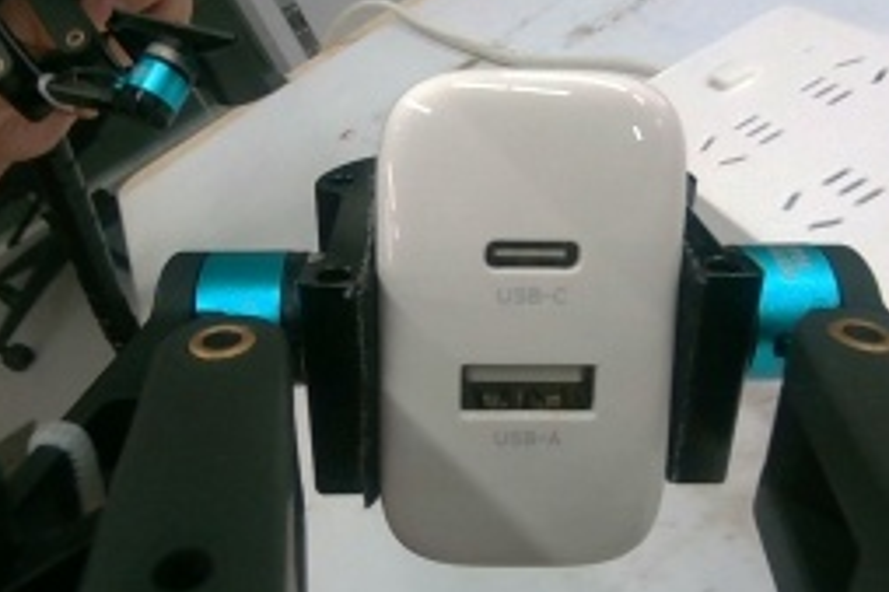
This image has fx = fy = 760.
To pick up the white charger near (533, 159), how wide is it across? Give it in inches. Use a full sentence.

The real width of the white charger near (533, 159) is roughly 1.3 in.

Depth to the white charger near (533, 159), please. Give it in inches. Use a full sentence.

From the lens, the white charger near (533, 159) is about 3.4 in away.

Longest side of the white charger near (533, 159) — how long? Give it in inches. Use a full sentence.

Along its longest axis, the white charger near (533, 159) measures 2.3 in.

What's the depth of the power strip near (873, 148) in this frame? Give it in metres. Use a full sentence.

The range from the camera to the power strip near (873, 148) is 0.213 m.

